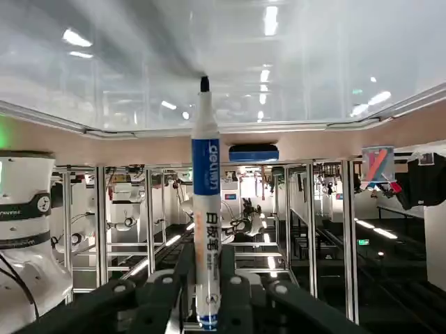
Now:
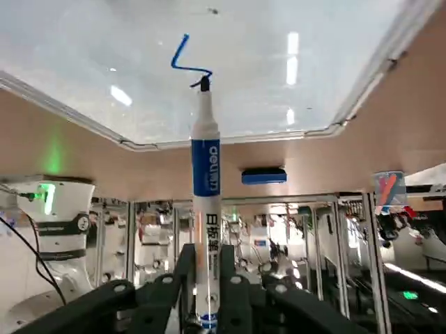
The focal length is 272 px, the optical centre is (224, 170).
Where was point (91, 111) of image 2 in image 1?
[33, 102]
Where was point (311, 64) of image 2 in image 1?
[410, 57]
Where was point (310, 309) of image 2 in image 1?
on the gripper
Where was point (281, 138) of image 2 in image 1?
[297, 130]
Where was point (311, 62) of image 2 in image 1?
[413, 55]
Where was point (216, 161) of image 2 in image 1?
moved
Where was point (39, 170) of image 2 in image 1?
out of view
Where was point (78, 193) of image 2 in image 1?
[33, 170]
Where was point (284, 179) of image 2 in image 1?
[277, 156]
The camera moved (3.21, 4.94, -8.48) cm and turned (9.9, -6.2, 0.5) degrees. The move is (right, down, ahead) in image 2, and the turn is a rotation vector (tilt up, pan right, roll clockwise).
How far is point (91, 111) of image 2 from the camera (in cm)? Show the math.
Match in image 1: (33, 102)
Lens distortion: small
Without the rotation = (33, 102) rotated by (-9.9, 6.2, -0.5) degrees = (78, 155)
Disparity in y = 155 − 111 = 44 px
Pixels from centre = 155 − 170 = -15 px
Depth = (focal length × move down − pixels from centre × move ahead) / disparity = (272 × 4.94 − (-15) × (-8.48)) / 44 = (1343.68 − 127.2) / 44 = 1216.48 / 44 = 27.6 cm
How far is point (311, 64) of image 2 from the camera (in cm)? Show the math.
Match in image 1: (410, 57)
Lens distortion: small
Without the rotation = (410, 57) rotated by (-9.9, 6.2, -0.5) degrees = (443, 100)
Disparity in x = 443 − 311 = 132 px
Pixels from centre = 443 − 224 = 219 px
Depth = (focal length × move right − pixels from centre × move ahead) / disparity = (272 × 3.21 − 219 × (-8.48)) / 132 = (873.12 − (-1857.12)) / 132 = 2730.24 / 132 = 20.7 cm
